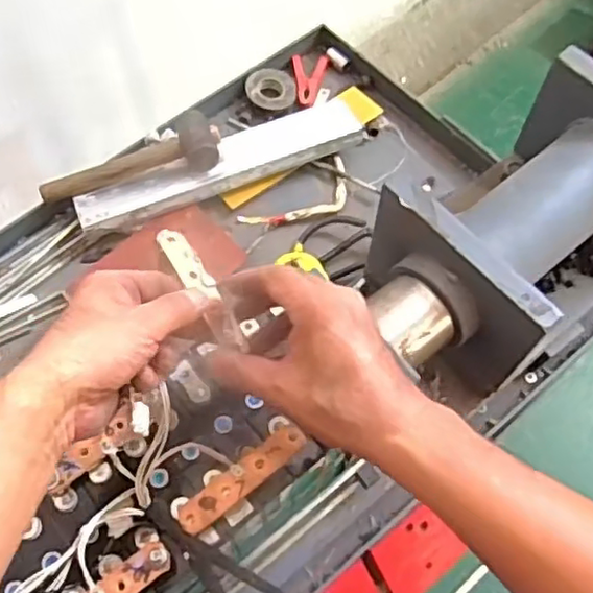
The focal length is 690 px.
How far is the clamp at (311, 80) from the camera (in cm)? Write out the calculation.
Edges: (301, 56), (301, 107)
True size ≈ 7.8 cm
Size in the image = 107 − 56 = 51 px
Distance from the camera = focal length × true size / size in the image = 690 × 7.8 / 51 = 105.5 cm
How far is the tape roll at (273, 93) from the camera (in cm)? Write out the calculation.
Edges: (244, 90), (296, 90)
True size ≈ 7.7 cm
Size in the image = 296 − 244 = 52 px
Distance from the camera = focal length × true size / size in the image = 690 × 7.7 / 52 = 102.2 cm
